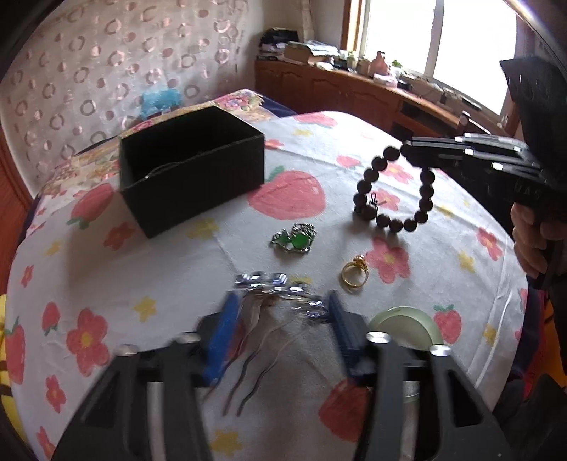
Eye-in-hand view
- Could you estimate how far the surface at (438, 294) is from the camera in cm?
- 14.9 cm.
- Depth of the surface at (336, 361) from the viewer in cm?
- 11.9 cm.
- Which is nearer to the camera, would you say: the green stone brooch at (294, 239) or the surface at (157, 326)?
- The surface at (157, 326).
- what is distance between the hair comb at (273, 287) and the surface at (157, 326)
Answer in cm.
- 8.6 cm.
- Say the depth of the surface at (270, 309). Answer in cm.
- 13.9 cm.
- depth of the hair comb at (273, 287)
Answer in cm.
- 13.4 cm.
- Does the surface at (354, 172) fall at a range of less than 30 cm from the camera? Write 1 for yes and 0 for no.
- 1
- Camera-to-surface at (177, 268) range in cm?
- 15.3 cm.
